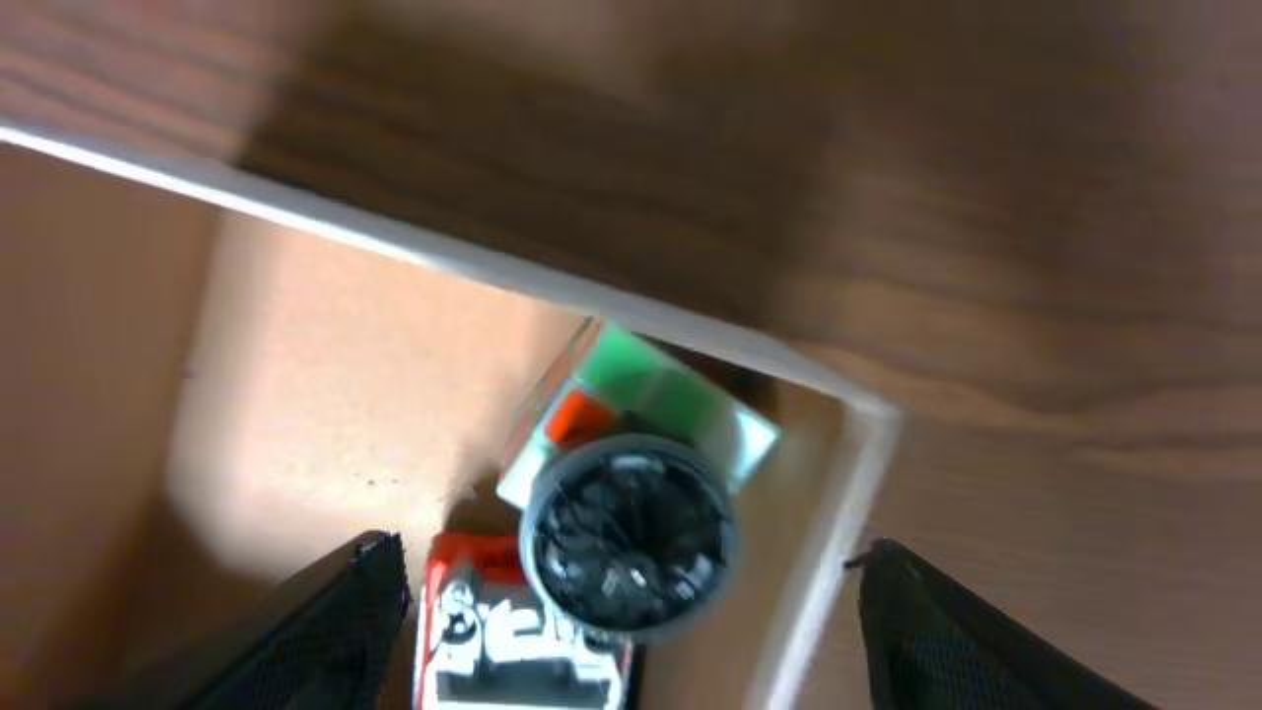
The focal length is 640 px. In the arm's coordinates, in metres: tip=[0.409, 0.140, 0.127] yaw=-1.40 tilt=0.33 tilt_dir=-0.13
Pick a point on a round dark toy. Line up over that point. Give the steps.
Round dark toy: pixel (630, 537)
Going straight down, the gripper lands at: (603, 478)
Gap right in the picture ≈ 0.007 m
Gap up in the picture ≈ -0.014 m
Picture right, in the arm's axes = (cos(yaw), sin(yaw)) = (cos(-1.40), sin(-1.40)) = (0.170, -0.985)
Picture up, in the arm's axes = (-sin(yaw), cos(yaw)) = (0.985, 0.170)
Move = gap right × picture right + gap up × picture up = 0.007 × (0.170, -0.985) + (-0.014) × (0.985, 0.170) = (-0.013, -0.009) m
New position = tip + move = (0.409, 0.140) + (-0.013, -0.009) = (0.396, 0.131) m
Distance to move = √((-0.013)² + (-0.009)²) = 0.016 m
Lined up to begin with (within 0.02 m)? 0.016 < 0.02, so yes
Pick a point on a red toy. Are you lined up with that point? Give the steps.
Red toy: pixel (517, 636)
Going straight down, the gripper lands at: (603, 478)
Gap right in the picture ≈ -0.022 m
Gap up in the picture ≈ -0.054 m
Picture right, in the arm's axes = (cos(yaw), sin(yaw)) = (cos(-1.40), sin(-1.40)) = (0.170, -0.985)
Picture up, in the arm's axes = (-sin(yaw), cos(yaw)) = (0.985, 0.170)
Move = gap right × picture right + gap up × picture up = -0.022 × (0.170, -0.985) + (-0.054) × (0.985, 0.170) = (-0.057, 0.012) m
New position = tip + move = (0.409, 0.140) + (-0.057, 0.012) = (0.352, 0.152) m
Distance to move = √((-0.057)² + 0.012²) = 0.058 m
Lined up (within 0.02 m)? 0.058 ≥ 0.02, so no
